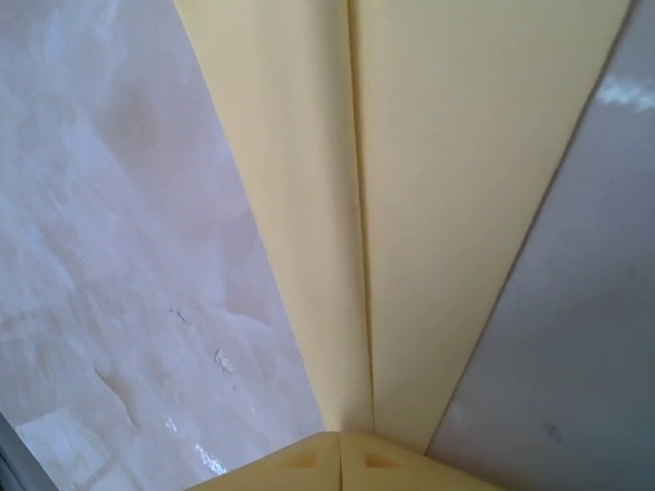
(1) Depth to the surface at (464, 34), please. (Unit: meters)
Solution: Approximately 0.064 meters.
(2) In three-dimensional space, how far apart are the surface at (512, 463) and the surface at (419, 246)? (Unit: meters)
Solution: ~0.033 meters
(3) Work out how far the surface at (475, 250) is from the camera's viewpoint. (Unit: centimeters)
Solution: Roughly 6.9 centimeters.
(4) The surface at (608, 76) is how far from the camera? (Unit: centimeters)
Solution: The camera is 5.5 centimeters from the surface at (608, 76).
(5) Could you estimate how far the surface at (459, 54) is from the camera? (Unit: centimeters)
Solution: 6.5 centimeters.
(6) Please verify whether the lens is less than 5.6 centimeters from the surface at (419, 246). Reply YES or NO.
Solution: NO.
